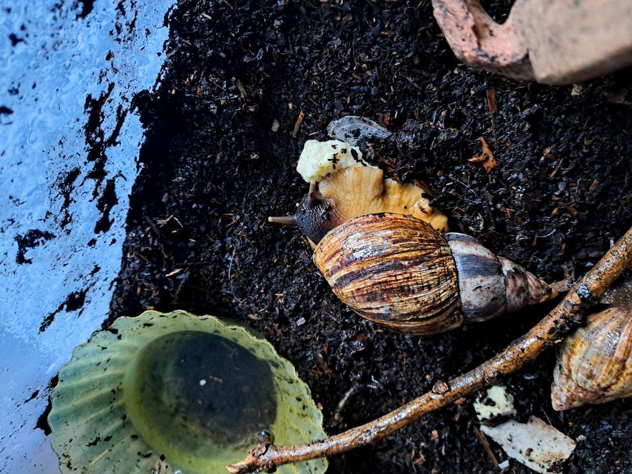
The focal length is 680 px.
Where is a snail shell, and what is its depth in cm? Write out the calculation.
Pixel: (420, 274)
Opposite edges: (315, 255), (554, 296)
Apparent span = √((554 − 315)² + (296 − 255)²) = 242 px
Physical span ≈ 9.4 cm
Depth = focal length × physical span / apparent span = 680 × 9.4 / 242 = 26.4 cm
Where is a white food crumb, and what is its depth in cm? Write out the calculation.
Pixel: (327, 158)
Opposite edges: (296, 165), (361, 153)
Apparent span = √((361 − 296)² + (165 − 153)²) = 66 px
Physical span ≈ 2.8 cm
Depth = focal length × physical span / apparent span = 680 × 2.8 / 66 = 28.8 cm
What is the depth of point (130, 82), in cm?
27.9
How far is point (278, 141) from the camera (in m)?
0.297
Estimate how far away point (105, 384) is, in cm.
30.2
